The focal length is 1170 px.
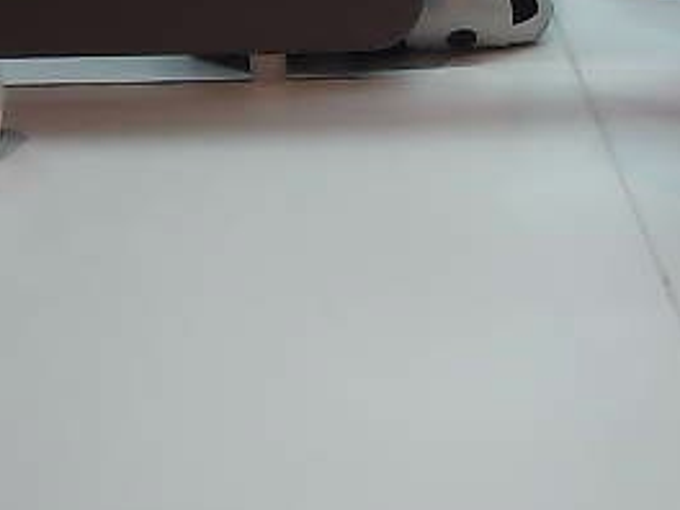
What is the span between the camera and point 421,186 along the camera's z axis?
23.61 inches

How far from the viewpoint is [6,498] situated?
0.378 meters

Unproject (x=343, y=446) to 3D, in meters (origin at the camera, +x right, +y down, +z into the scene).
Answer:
(0.001, 0.065, 0.394)

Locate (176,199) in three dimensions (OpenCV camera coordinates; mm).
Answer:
(-83, -28, 599)

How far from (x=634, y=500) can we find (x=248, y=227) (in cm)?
26.0

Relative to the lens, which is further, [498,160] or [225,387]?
[498,160]

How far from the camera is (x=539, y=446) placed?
1.275 ft

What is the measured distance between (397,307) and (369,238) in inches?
2.82

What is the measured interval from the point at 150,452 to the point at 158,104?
0.375 m

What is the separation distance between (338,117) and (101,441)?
33.9 cm

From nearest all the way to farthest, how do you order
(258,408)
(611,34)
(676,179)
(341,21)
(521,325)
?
1. (258,408)
2. (521,325)
3. (676,179)
4. (341,21)
5. (611,34)

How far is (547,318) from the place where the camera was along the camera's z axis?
1.542 feet

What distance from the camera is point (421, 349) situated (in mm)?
451

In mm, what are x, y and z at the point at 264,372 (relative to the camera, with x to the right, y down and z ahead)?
(-29, 44, 443)

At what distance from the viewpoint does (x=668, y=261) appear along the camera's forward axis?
51.1 cm

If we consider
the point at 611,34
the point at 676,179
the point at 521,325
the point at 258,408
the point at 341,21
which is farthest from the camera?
the point at 611,34

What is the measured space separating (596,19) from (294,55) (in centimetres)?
23.1

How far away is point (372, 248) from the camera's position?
53.6 cm

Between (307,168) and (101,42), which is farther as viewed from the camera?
(101,42)

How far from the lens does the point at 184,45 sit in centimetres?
76.0

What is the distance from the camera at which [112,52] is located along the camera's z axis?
0.764m

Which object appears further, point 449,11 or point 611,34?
point 611,34

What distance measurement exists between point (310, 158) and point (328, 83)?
0.425 feet
